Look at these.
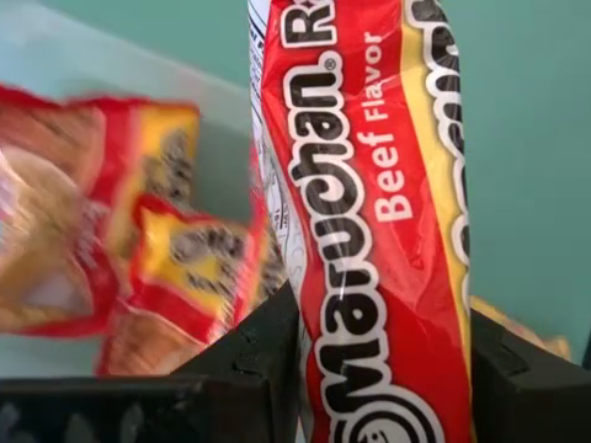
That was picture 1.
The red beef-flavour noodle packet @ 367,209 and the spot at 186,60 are 0.23 meters apart.
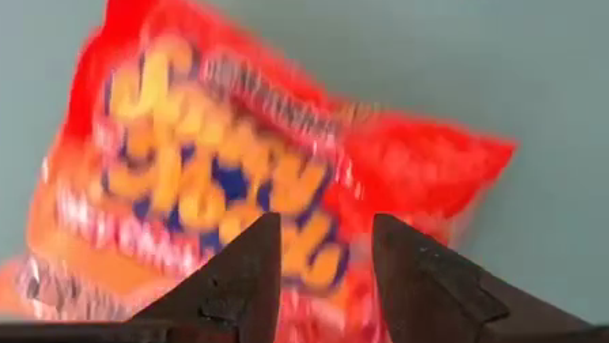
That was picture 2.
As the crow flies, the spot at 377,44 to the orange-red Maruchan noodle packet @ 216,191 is 0.09 meters.
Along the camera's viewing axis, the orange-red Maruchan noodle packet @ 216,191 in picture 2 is 0.11 meters out.
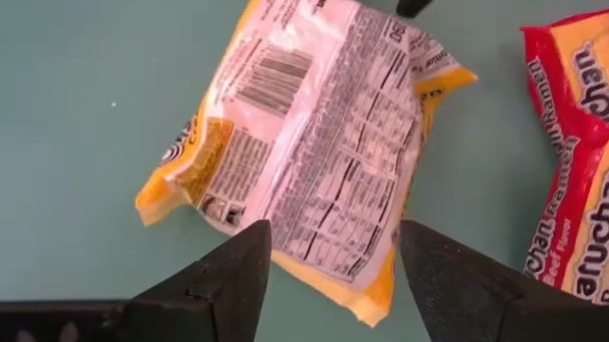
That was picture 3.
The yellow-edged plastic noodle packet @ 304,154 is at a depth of 0.13 meters.
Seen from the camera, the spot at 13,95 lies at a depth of 0.15 meters.
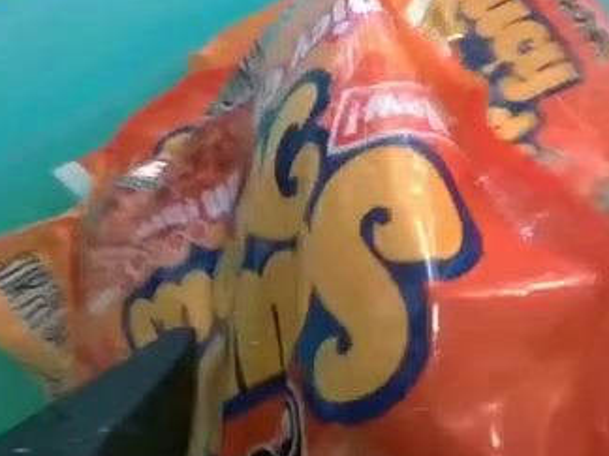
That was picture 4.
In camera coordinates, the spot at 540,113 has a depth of 0.19 meters.
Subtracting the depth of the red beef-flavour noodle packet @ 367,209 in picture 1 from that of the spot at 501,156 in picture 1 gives 0.24 meters.
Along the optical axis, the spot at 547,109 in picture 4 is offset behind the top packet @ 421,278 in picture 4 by 0.12 meters.
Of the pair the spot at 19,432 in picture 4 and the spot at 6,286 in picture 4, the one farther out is the spot at 6,286 in picture 4.
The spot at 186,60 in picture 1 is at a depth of 0.26 meters.
